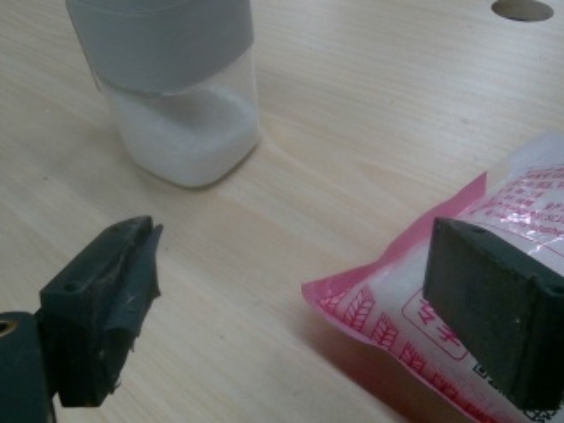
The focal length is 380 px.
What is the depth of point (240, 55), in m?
0.189
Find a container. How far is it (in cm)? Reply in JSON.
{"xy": [177, 97], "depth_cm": 18.1}
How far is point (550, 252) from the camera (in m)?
0.121
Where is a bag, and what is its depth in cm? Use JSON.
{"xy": [552, 221], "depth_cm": 12.9}
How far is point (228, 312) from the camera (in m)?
0.176
